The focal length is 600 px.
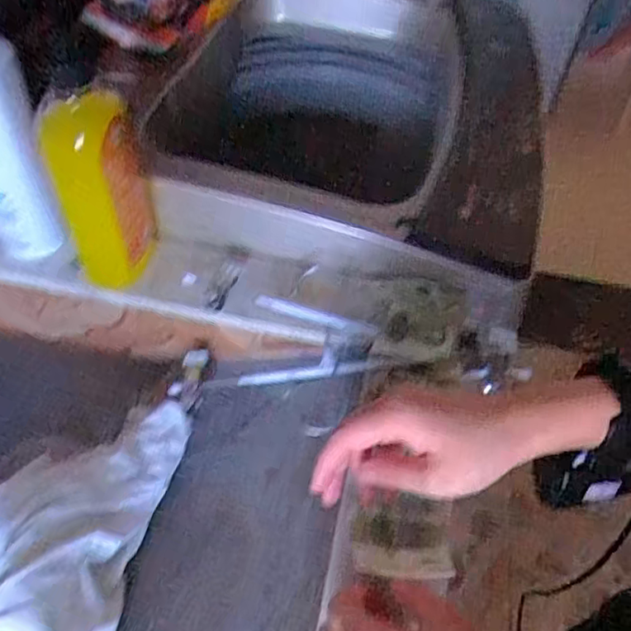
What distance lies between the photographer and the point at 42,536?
44.3cm

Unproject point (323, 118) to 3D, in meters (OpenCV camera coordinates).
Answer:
(0.013, -0.333, 1.021)

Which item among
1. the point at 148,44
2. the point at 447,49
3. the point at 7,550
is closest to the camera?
the point at 7,550

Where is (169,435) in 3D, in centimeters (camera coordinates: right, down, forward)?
(-12.7, 10.5, 52.5)

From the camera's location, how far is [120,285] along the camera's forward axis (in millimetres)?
531

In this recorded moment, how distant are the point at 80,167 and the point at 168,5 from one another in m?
0.28

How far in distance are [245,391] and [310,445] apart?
0.267ft

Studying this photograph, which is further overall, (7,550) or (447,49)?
(447,49)

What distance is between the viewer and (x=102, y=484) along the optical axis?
1.587 ft

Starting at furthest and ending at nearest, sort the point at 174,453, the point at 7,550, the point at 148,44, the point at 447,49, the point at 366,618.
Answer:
1. the point at 447,49
2. the point at 148,44
3. the point at 174,453
4. the point at 7,550
5. the point at 366,618

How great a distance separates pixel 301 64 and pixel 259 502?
71.7 centimetres

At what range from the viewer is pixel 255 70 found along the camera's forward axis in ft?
3.18

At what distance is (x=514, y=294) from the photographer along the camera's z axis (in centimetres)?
54.9

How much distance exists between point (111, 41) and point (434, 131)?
0.52 metres

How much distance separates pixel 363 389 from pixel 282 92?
67.0 cm

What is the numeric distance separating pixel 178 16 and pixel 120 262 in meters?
0.29

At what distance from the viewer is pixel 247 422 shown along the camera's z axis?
520mm

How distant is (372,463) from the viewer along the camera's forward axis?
0.38 meters

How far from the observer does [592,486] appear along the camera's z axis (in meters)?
0.38

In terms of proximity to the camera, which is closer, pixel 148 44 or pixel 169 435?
pixel 169 435

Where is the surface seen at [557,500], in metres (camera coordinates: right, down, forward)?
(0.155, 0.118, 0.386)

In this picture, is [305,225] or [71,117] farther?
[305,225]

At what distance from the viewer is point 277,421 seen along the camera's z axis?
506mm
